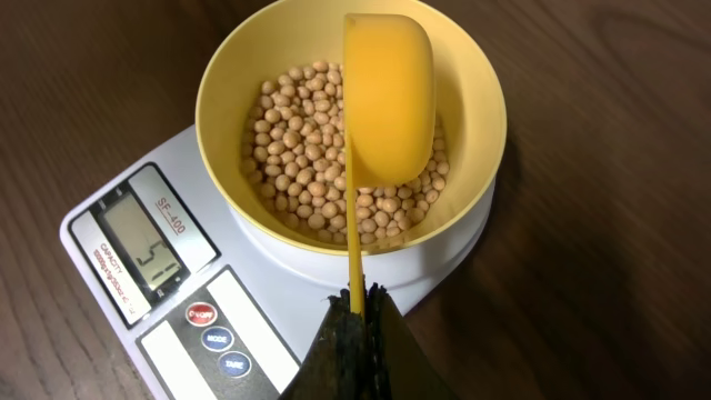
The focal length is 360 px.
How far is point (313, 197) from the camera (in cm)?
16.0
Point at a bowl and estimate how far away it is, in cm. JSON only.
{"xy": [290, 37], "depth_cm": 16.5}
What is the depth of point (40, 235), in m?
0.199
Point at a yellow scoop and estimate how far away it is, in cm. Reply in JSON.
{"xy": [389, 82], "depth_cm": 10.8}
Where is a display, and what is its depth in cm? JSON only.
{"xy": [124, 217], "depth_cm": 18.6}
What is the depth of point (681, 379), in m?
0.188
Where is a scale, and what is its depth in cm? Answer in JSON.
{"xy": [211, 293], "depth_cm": 17.3}
